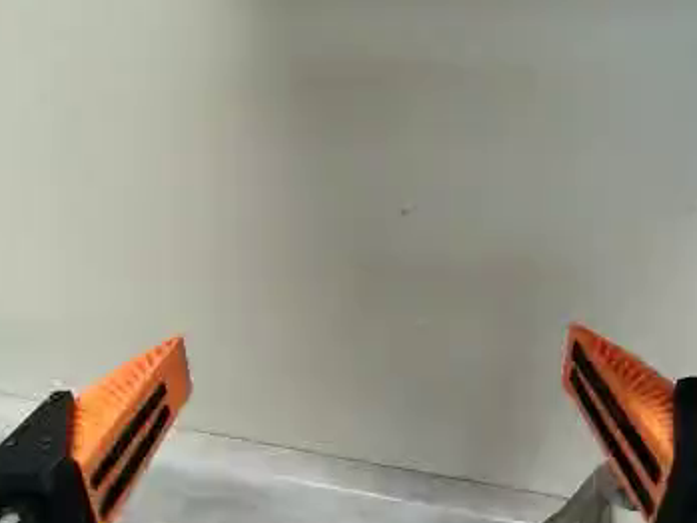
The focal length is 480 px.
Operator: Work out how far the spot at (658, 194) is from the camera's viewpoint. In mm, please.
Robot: 226
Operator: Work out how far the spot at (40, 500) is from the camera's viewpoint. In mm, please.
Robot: 114
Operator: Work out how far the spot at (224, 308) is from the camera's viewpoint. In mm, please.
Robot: 324
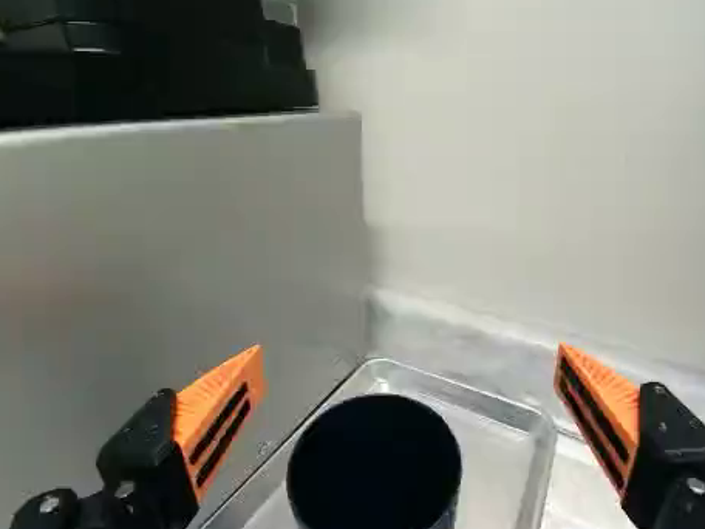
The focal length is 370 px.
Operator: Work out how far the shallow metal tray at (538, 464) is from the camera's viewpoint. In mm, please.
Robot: 330
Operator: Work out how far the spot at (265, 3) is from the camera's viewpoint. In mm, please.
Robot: 311
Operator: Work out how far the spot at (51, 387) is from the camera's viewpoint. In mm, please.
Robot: 204
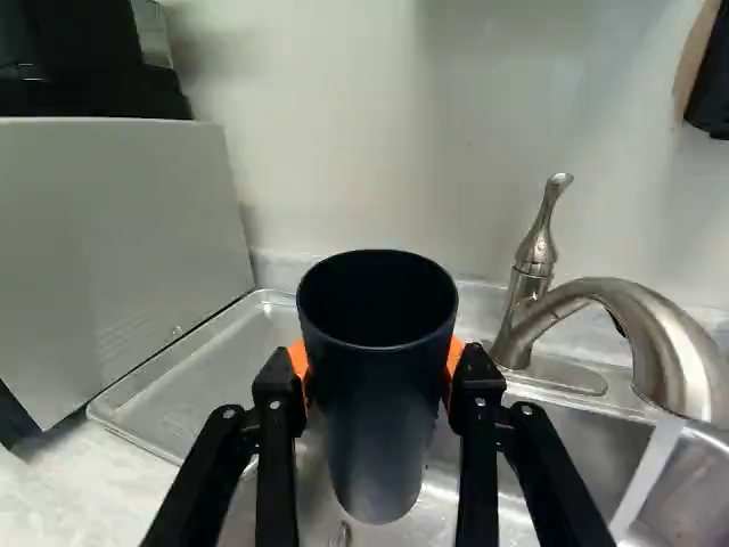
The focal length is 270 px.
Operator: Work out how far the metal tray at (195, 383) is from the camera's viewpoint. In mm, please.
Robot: 382
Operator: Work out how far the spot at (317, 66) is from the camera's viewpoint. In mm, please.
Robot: 412
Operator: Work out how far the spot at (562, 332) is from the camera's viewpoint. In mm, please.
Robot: 442
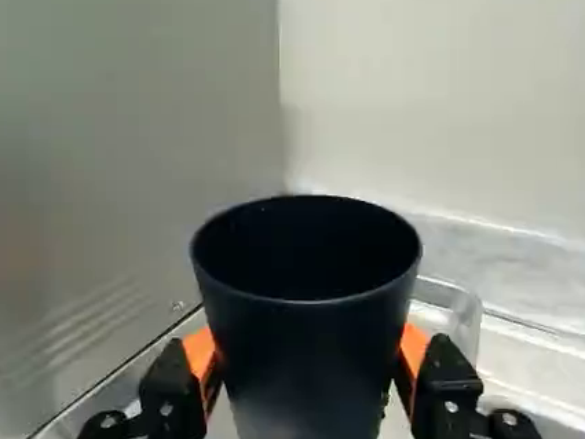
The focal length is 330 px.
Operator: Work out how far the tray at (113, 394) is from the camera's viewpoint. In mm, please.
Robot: 233
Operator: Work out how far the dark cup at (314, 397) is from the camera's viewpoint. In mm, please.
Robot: 105
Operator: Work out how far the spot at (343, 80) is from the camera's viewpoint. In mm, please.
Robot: 386
